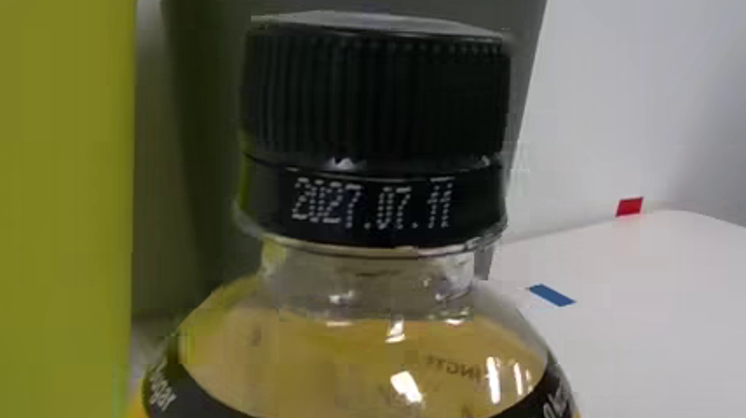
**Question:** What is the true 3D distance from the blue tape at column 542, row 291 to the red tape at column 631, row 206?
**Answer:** Approximately 24.2cm

